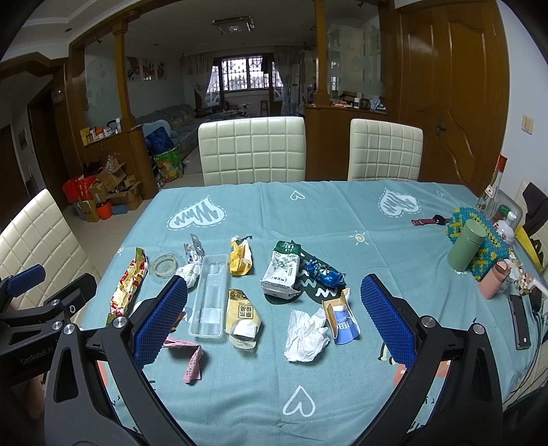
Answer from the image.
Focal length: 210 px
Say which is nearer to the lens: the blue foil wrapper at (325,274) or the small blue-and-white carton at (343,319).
small blue-and-white carton
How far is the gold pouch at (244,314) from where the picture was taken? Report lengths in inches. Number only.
11.5
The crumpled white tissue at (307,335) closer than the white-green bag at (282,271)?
yes
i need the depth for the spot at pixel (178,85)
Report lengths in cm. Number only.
439.1
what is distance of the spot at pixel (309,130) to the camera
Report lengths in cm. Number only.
190.6
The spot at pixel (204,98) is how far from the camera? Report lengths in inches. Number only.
198.0
